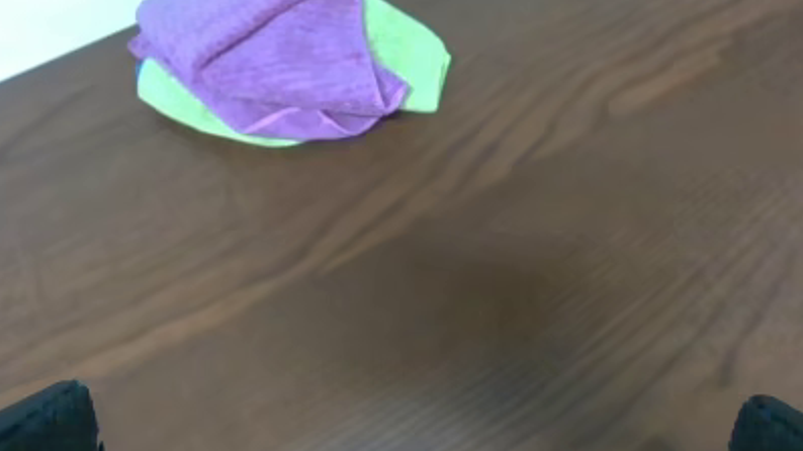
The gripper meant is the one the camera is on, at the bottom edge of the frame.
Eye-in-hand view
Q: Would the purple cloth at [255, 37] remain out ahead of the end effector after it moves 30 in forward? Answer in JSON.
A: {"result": false}
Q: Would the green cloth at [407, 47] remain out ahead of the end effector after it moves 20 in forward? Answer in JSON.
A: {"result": false}
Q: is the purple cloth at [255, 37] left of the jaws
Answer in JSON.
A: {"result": true}
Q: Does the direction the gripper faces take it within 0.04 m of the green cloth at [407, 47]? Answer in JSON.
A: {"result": true}
